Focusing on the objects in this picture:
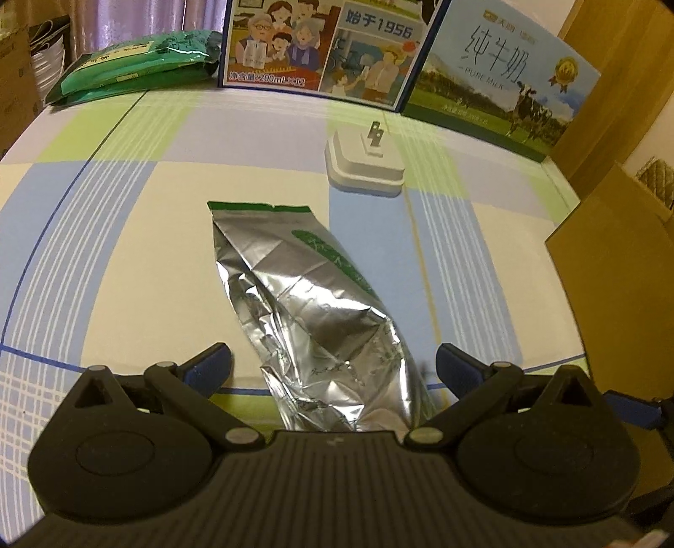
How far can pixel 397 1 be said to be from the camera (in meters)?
0.234

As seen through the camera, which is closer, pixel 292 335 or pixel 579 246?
pixel 292 335

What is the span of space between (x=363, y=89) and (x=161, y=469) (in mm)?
385

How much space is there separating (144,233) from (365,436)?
18.9cm

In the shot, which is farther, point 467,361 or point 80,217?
point 80,217

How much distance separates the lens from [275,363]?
0.137m

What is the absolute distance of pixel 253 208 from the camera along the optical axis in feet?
0.545

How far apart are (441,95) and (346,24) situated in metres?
0.148

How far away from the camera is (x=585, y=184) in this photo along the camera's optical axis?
0.676 m

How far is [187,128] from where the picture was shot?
9.80 inches

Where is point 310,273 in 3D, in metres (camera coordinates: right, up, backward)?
(-0.011, -0.002, -0.144)

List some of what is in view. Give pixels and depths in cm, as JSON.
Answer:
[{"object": "crumpled silver foil pouch", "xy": [303, 304], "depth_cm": 13.8}, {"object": "checked worktop", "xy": [127, 236], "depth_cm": 17.6}, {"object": "white plug adapter", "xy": [365, 169], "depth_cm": 23.7}, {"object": "adapter stand milk cartons", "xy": [320, 47], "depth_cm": 27.8}]

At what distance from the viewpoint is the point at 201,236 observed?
0.192m

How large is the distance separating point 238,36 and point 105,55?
0.173 metres

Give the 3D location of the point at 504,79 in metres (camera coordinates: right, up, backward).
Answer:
(0.217, 0.243, -0.305)

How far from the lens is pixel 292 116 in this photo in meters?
0.296

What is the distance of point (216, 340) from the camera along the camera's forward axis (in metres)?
0.159
